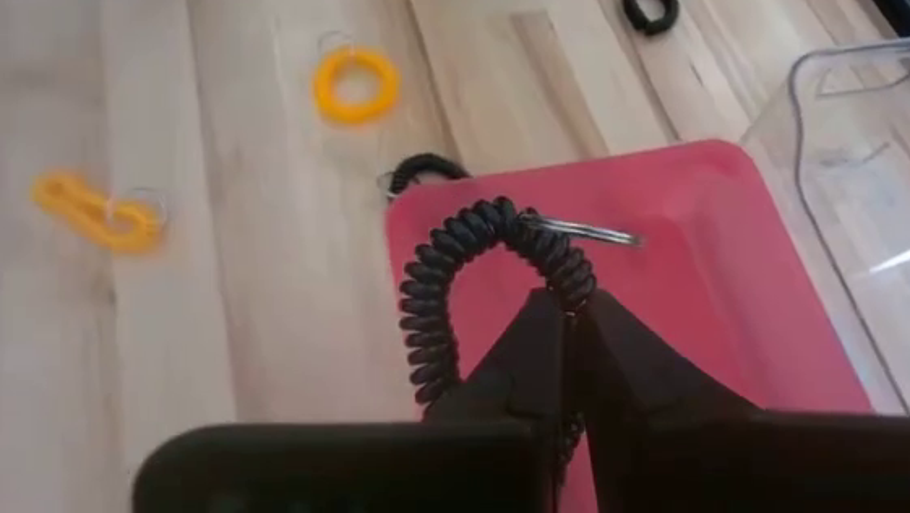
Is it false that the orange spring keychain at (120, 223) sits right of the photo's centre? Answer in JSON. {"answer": "yes"}
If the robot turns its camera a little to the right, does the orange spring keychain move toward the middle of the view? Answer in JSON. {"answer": "no"}
